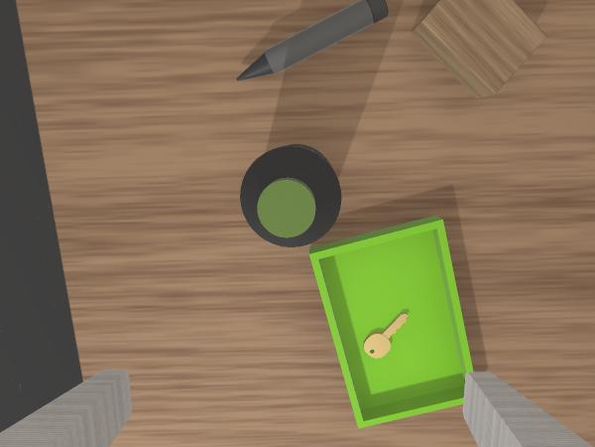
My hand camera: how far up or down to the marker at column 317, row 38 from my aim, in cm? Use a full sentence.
In the eye-in-hand camera, the up/down gap between the gripper's aim and the marker at column 317, row 38 is 14.7 centimetres up.
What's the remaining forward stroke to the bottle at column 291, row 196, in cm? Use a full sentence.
Looking down the gripper's axis, the fingertips are behind the bottle at column 291, row 196 by 10.4 centimetres.
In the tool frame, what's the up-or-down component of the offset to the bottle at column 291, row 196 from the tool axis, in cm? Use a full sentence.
The up/down move of the end effector in its own frame that lines it up with the bottle at column 291, row 196 is 4.5 centimetres up.
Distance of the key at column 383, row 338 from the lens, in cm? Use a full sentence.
The key at column 383, row 338 is at a depth of 36.8 centimetres.
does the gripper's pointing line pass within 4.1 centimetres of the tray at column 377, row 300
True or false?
false
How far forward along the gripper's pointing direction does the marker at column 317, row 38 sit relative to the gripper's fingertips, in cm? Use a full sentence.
The gripper's remaining advance to be level with the marker at column 317, row 38 is 21.4 centimetres.
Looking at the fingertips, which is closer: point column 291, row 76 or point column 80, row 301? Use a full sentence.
Between point column 291, row 76 and point column 80, row 301, the closer to the fingers is point column 291, row 76.
